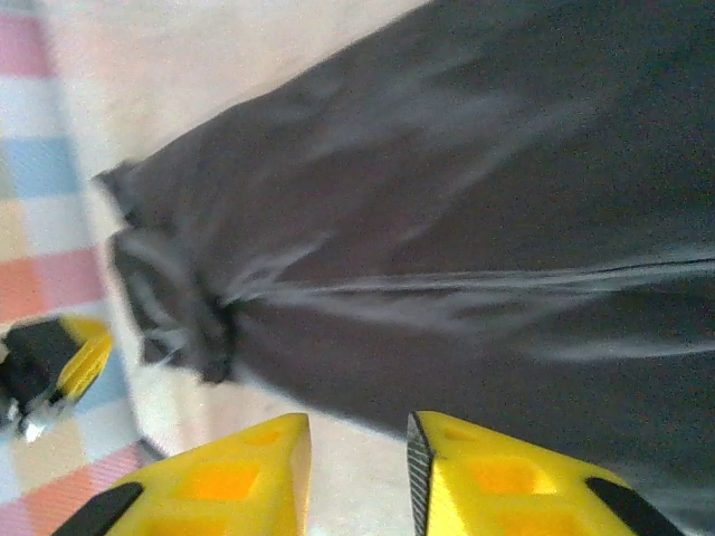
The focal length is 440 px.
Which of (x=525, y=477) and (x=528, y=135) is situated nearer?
(x=525, y=477)

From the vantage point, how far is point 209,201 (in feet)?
1.085

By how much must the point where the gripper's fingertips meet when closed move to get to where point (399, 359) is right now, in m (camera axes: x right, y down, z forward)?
(0.026, 0.016, 0.160)

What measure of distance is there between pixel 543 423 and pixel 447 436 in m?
0.145

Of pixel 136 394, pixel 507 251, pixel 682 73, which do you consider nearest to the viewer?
pixel 682 73

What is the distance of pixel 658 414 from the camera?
164mm

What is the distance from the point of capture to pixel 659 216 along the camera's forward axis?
0.149 m

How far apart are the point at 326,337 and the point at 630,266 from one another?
187 millimetres

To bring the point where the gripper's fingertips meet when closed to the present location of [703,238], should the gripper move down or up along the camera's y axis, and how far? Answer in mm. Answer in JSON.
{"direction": "up", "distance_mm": 45}

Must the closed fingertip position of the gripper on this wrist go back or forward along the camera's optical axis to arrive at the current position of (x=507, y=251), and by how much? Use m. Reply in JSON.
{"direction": "forward", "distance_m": 0.099}

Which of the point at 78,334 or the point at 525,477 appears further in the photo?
the point at 78,334

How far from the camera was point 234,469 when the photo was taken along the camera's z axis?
0.229 feet

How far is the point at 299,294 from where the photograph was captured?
297mm

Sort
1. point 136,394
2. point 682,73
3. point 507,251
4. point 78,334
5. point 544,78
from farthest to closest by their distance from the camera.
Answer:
point 136,394
point 78,334
point 507,251
point 544,78
point 682,73

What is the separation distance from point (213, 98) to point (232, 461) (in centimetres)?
32.1

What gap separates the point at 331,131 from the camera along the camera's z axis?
9.92 inches

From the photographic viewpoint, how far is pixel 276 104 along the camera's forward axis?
28.1 centimetres

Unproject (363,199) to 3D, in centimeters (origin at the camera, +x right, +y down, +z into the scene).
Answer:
(0.6, -3.9, 24.5)

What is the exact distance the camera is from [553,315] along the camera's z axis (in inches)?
7.25

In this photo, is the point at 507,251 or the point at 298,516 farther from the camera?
the point at 507,251

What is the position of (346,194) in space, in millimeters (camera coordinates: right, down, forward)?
(-3, -43, 254)

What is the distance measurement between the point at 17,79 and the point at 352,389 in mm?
704

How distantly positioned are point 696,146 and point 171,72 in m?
0.374

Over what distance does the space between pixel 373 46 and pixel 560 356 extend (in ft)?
0.561

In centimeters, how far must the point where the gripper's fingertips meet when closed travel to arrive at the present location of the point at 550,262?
12.4

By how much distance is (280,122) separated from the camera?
28.1 cm

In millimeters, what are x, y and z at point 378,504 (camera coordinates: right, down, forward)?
(18, 162, 302)
